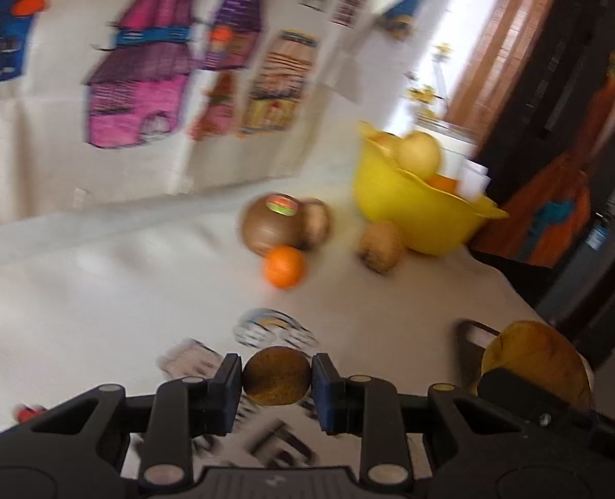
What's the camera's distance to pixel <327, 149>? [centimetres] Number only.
47.1
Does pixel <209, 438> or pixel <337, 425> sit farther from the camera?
pixel <209, 438>
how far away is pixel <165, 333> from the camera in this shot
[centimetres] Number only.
21.8
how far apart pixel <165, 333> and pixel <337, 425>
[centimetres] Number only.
15.2
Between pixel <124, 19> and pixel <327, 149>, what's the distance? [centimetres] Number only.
32.7
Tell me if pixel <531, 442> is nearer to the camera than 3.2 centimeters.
No
